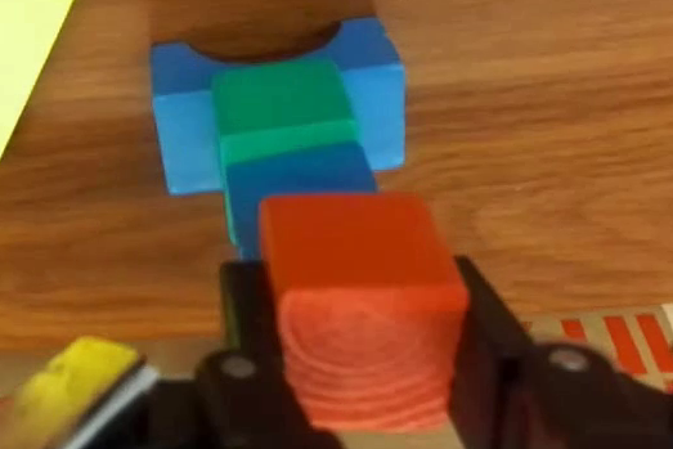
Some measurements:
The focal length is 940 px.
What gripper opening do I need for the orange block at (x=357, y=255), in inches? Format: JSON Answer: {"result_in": 1.2}
